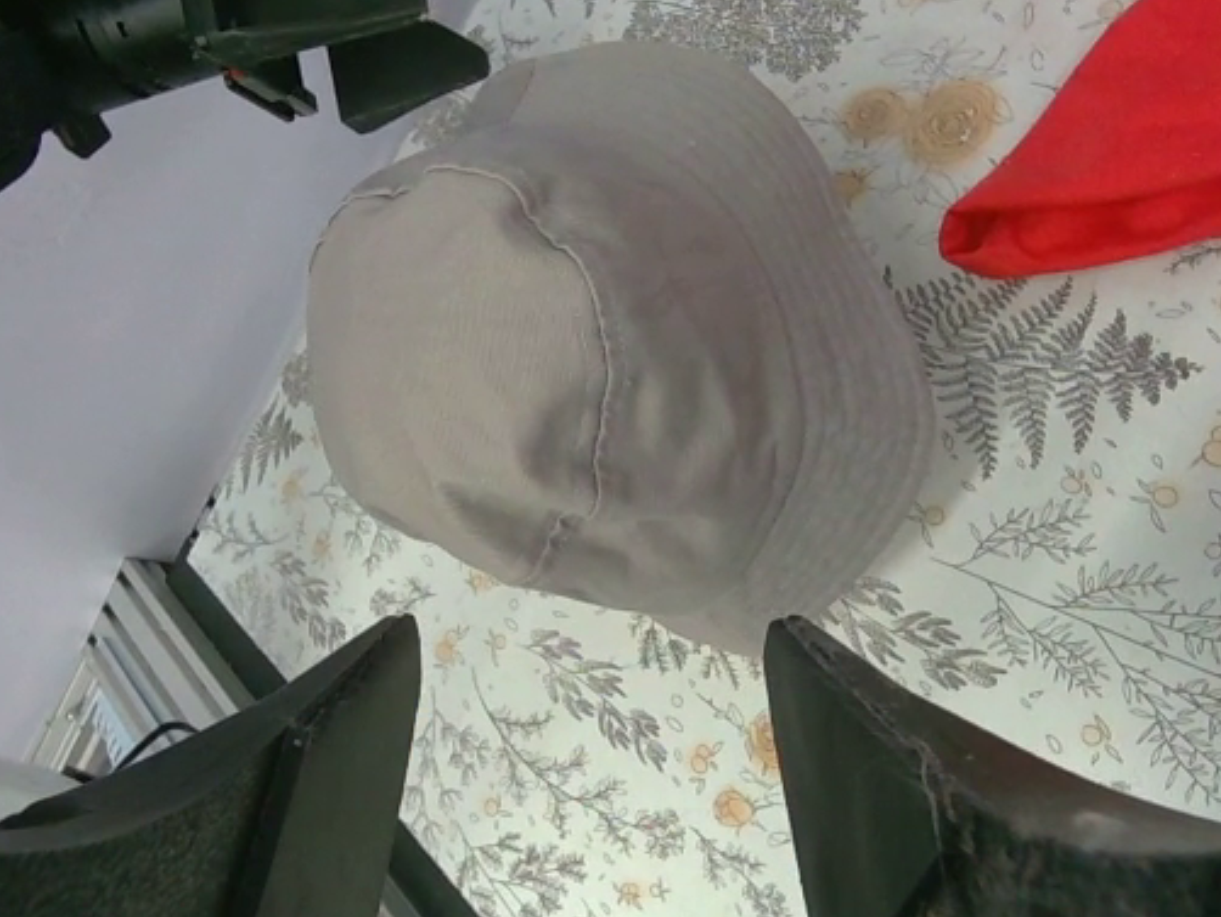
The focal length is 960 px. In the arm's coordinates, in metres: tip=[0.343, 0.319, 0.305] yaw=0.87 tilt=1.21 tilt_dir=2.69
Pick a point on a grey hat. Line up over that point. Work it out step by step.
Grey hat: pixel (614, 353)
Going straight down, the gripper lands at: (1003, 712)
Gap right in the image ≈ -0.048 m
Gap up in the image ≈ 0.090 m
Image right, in the arm's axes = (cos(yaw), sin(yaw)) = (cos(0.87), sin(0.87)) = (0.645, 0.764)
Image up, in the arm's axes = (-sin(yaw), cos(yaw)) = (-0.764, 0.645)
Move = gap right × image right + gap up × image up = -0.048 × (0.645, 0.764) + 0.090 × (-0.764, 0.645) = (-0.100, 0.021) m
Target = tip + move = (0.343, 0.319) + (-0.100, 0.021) = (0.243, 0.340) m
Length of the move = √((-0.100)² + 0.021²) = 0.102 m
Lined up before the move (within 0.02 m)? 0.102 ≥ 0.02, so no
